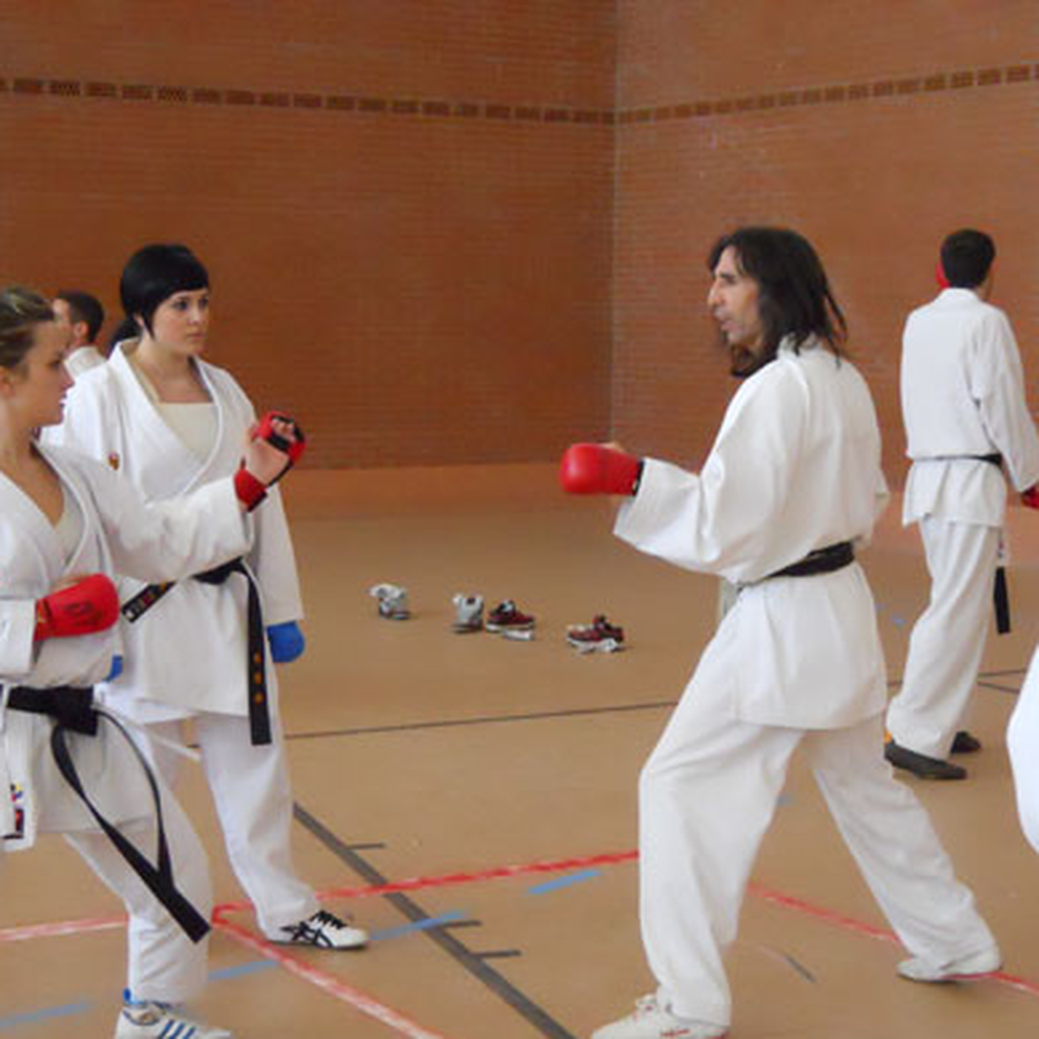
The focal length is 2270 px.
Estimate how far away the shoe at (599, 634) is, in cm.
1056.7
